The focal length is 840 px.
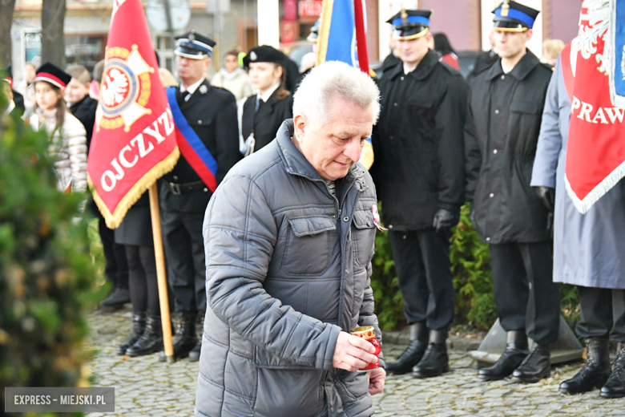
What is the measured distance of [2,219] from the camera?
1288mm

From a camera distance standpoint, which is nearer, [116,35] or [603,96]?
[603,96]

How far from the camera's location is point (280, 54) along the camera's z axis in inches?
255

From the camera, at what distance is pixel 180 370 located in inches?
243

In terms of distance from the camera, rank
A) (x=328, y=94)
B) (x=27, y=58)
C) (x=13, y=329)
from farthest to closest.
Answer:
(x=27, y=58), (x=328, y=94), (x=13, y=329)

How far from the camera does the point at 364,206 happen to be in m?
2.91

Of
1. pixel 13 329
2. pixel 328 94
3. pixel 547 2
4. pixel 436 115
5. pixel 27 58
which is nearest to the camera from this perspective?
pixel 13 329

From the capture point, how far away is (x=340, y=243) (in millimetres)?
2770

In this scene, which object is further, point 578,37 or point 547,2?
point 547,2

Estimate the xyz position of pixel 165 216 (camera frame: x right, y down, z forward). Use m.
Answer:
(-1.17, 0.06, 6.63)

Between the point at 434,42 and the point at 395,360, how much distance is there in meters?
4.78

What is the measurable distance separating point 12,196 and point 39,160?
14 cm

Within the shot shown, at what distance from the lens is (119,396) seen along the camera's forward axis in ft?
18.3

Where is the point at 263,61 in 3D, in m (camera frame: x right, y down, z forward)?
(-0.38, -1.13, 6.40)

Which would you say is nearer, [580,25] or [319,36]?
[580,25]

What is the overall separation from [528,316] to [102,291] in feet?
14.7

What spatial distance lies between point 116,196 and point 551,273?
3194 millimetres

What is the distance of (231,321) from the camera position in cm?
259

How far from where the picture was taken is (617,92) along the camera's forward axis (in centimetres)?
465

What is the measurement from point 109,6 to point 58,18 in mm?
11568

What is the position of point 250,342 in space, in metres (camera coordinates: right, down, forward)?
(-0.20, 0.43, 2.68)

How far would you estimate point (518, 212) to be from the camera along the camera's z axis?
542 centimetres

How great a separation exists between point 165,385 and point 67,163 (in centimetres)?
221
